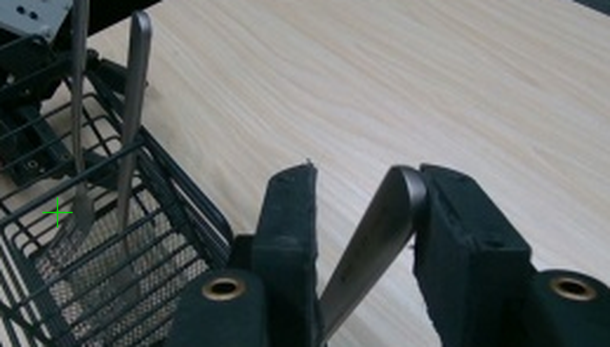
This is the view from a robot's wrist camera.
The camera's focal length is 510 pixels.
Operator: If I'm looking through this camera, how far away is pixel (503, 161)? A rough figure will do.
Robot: 14 inches
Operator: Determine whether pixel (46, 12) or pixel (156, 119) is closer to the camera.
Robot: pixel (46, 12)
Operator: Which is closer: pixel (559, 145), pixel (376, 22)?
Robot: pixel (559, 145)
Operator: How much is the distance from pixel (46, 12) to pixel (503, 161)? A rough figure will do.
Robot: 12 inches
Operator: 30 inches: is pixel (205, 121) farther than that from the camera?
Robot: no
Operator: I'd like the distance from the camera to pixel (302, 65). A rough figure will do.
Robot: 17 inches
